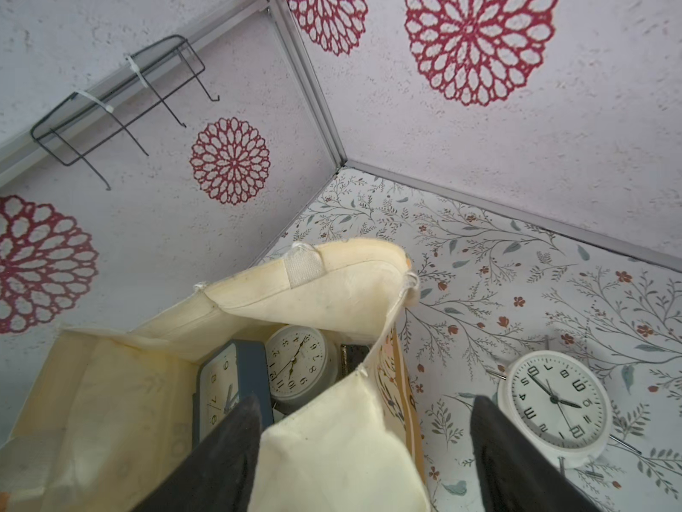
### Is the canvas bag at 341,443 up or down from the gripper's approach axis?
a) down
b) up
a)

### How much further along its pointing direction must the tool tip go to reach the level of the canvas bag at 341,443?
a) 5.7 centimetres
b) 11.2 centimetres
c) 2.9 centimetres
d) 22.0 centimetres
a)

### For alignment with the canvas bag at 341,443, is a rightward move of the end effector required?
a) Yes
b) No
b)

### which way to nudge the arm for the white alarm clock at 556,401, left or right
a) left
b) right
b)

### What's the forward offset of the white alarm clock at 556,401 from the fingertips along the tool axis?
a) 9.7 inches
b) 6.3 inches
b)

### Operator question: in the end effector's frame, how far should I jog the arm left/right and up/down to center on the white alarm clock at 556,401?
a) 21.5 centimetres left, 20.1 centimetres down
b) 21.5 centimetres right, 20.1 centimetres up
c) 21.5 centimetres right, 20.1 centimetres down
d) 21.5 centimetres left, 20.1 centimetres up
c)

